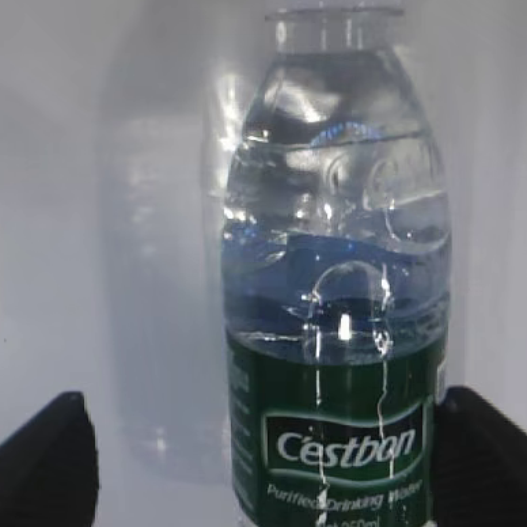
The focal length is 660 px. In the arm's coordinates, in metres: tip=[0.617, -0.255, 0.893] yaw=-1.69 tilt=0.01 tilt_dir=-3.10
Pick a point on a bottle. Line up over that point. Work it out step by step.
Bottle: at (333, 375)
Where the gripper would land: (258, 305)
Gap right in the image ≈ 0.017 m
Gap up in the image ≈ -0.016 m
Image right, in the arm's axes = (cos(yaw), sin(yaw)) = (cos(-1.69), sin(-1.69)) = (-0.119, -0.993)
Image up, in the arm's axes = (-sin(yaw), cos(yaw)) = (0.993, -0.119)
Move = gap right × image right + gap up × image up = 0.017 × (-0.119, -0.993) + (-0.016) × (0.993, -0.119) = (-0.018, -0.015) m
Goal = tip + move = (0.617, -0.255) + (-0.018, -0.015) = (0.599, -0.270) m
Length of the move = √((-0.018)² + (-0.015)²) = 0.023 m
Lined up before moving (within 0.02 m)? 0.023 ≥ 0.02, so no
